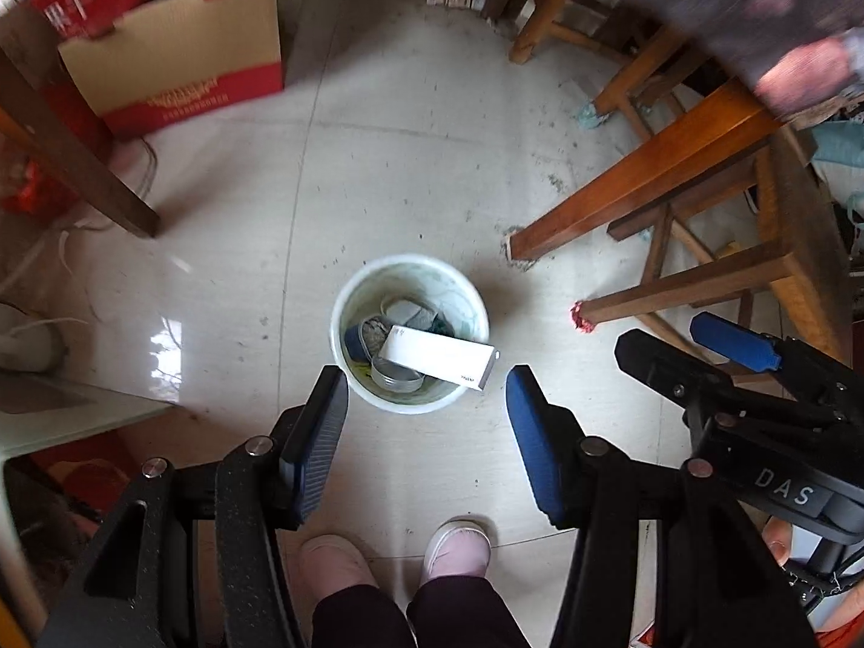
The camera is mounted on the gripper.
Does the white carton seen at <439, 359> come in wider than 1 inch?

Yes.

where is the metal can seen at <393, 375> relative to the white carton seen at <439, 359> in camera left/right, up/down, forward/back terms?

2 inches left, 1 inch down and 2 inches forward.

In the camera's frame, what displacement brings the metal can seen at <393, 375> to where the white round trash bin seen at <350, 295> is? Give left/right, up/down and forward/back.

2 inches left, 4 inches up and 1 inch back.

